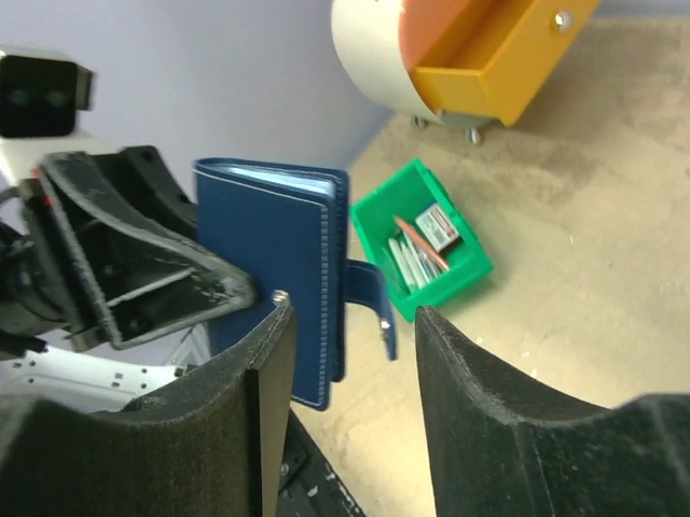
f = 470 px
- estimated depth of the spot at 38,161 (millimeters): 239
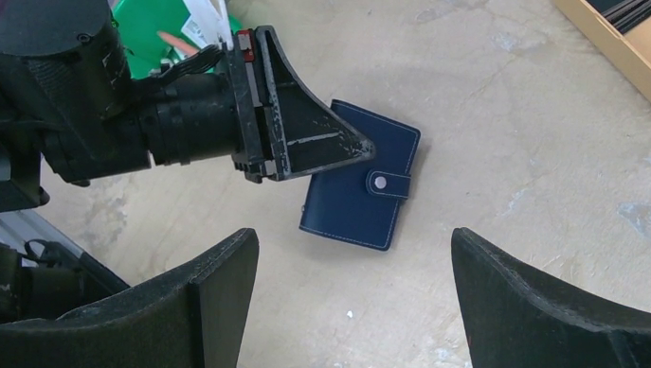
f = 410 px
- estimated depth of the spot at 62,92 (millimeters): 196
